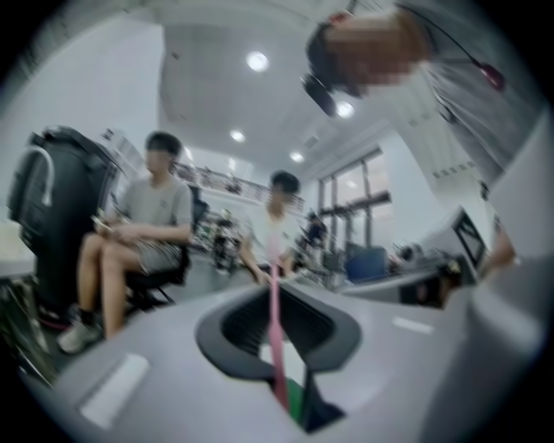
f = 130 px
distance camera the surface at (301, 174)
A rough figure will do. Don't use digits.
seven hundred thirty-two centimetres
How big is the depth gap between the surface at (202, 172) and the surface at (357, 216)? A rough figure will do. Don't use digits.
one hundred twenty centimetres
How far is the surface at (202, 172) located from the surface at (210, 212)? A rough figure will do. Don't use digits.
two hundred four centimetres
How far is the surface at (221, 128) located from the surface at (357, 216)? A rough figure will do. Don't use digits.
six hundred eighty-one centimetres
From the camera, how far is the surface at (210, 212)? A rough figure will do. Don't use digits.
five hundred seventy-eight centimetres
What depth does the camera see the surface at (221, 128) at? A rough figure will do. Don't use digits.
four hundred eighty-eight centimetres
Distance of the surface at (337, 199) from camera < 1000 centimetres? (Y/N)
Y
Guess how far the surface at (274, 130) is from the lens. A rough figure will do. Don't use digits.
five hundred seven centimetres
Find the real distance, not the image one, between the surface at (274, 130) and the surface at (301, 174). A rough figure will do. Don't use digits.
two hundred ninety-nine centimetres
